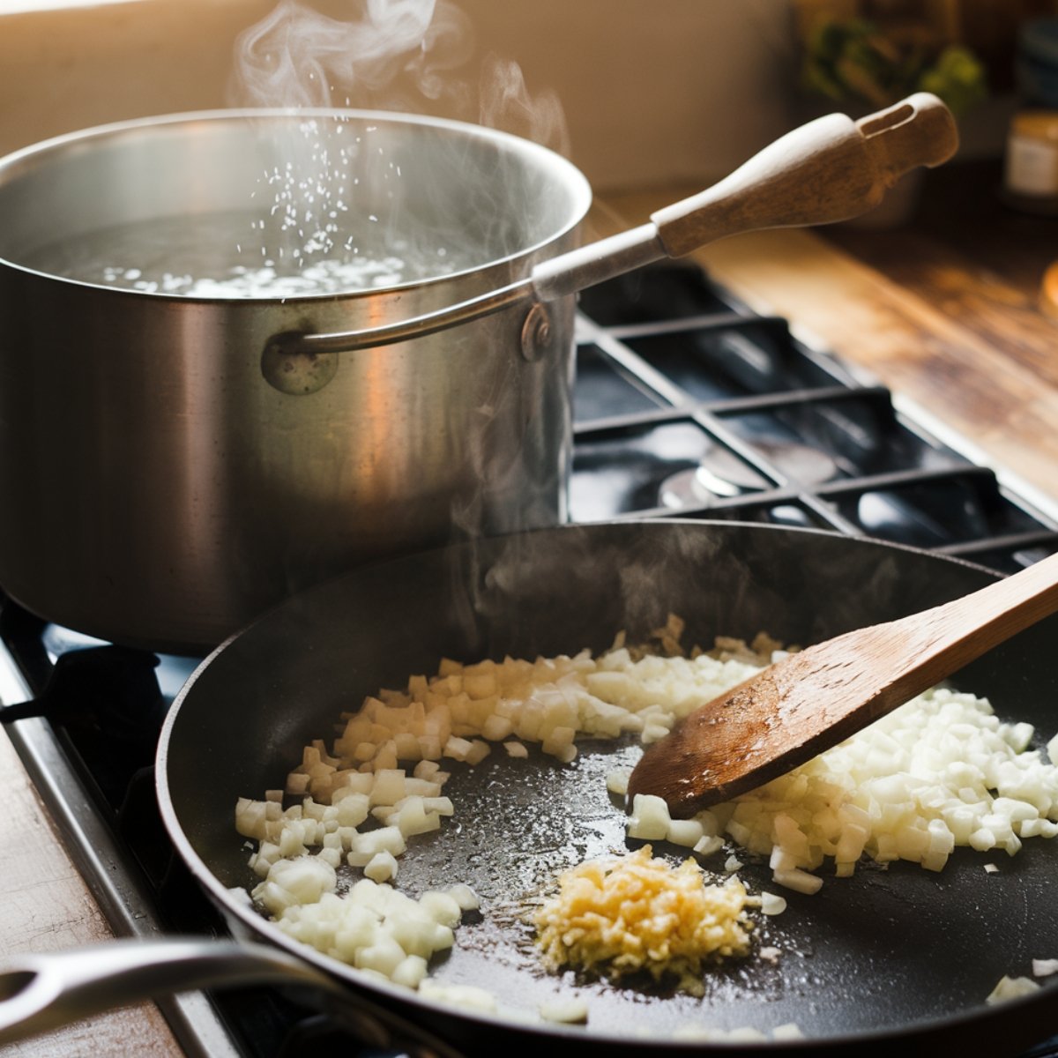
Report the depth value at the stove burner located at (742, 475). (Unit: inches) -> 37.5 in
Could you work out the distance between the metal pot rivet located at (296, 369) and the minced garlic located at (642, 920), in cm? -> 21.3 cm
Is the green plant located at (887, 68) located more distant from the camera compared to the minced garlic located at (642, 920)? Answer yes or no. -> yes
